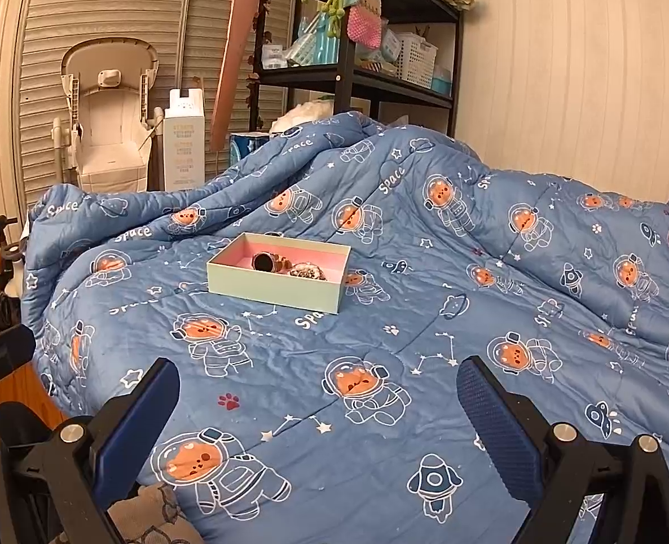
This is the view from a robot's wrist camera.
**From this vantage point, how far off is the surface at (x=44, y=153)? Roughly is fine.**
44 inches

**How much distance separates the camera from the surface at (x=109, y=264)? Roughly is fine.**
20 inches

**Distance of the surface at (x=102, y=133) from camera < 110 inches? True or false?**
true

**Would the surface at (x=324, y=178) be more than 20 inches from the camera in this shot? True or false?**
true

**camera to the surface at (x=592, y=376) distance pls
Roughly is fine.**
14 inches

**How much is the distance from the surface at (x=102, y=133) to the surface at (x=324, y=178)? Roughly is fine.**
51 inches

